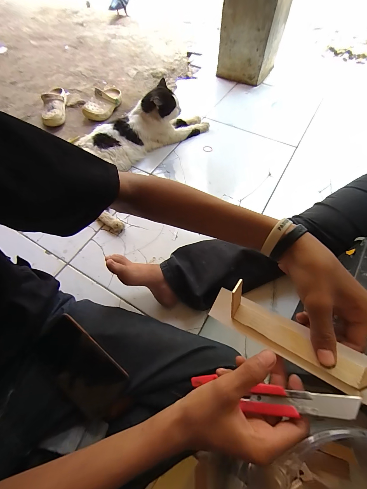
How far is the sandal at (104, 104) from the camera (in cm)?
106.6
